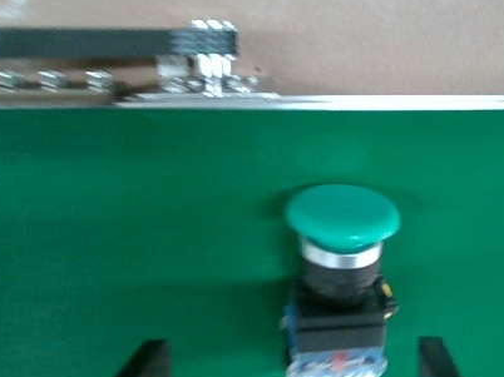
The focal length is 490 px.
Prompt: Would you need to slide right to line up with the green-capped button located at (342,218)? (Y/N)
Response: Y

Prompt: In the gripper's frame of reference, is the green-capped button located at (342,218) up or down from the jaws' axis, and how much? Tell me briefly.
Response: It's 4.5 centimetres up.

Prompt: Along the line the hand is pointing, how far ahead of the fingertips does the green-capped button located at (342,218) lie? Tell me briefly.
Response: Close to 1.1 centimetres.

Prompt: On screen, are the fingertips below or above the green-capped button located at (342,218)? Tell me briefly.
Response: The fingertips appear below the green-capped button located at (342,218) in the photo.

